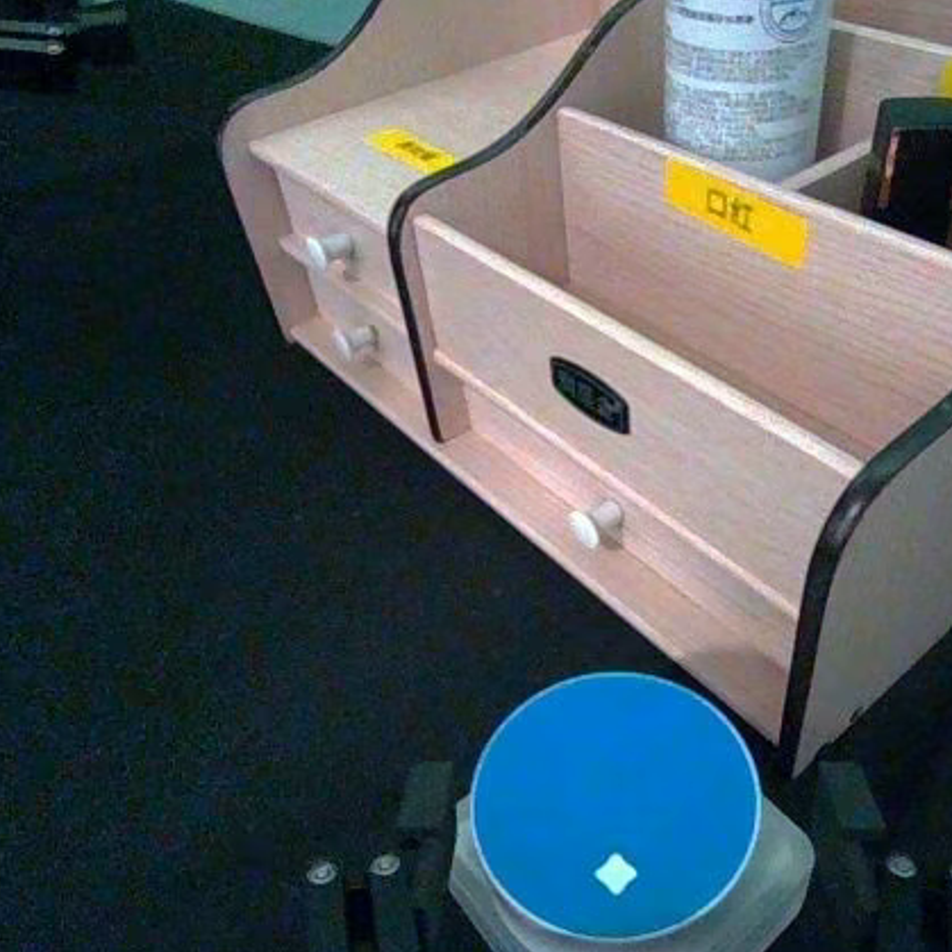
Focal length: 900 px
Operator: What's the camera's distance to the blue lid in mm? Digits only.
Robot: 164
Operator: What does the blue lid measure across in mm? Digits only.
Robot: 52
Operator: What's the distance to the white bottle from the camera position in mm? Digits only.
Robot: 223
